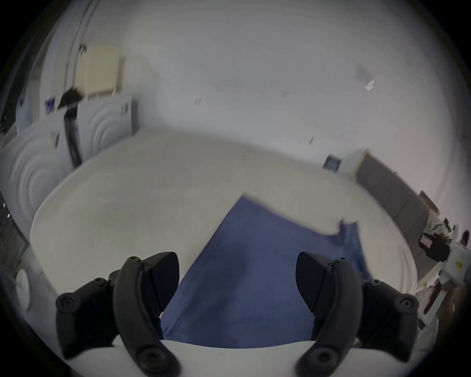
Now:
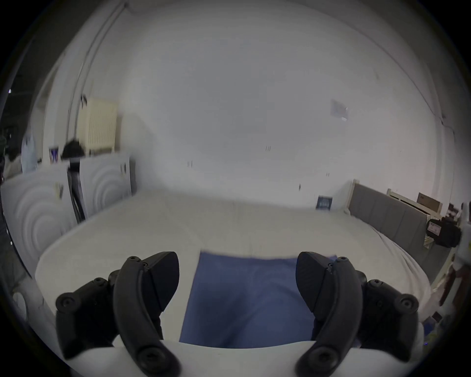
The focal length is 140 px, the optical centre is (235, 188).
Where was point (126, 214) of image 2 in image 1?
[126, 152]
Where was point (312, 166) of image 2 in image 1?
[327, 122]
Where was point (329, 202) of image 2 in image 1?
[337, 163]
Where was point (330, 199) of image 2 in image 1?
[340, 160]
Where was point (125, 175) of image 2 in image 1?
[126, 115]
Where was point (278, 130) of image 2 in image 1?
[297, 78]
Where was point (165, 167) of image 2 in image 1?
[170, 105]
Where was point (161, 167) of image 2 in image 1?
[165, 106]
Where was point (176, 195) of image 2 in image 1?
[180, 133]
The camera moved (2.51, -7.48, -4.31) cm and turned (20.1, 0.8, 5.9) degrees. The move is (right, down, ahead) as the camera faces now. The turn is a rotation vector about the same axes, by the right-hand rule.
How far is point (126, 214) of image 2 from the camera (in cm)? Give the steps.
Same point in image 1: (126, 152)
Lens distortion: too large to triangulate
Depth ≈ 66.1 cm
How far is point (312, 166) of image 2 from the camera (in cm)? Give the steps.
Same point in image 1: (327, 122)
Lens distortion: too large to triangulate
Depth ≈ 111.5 cm
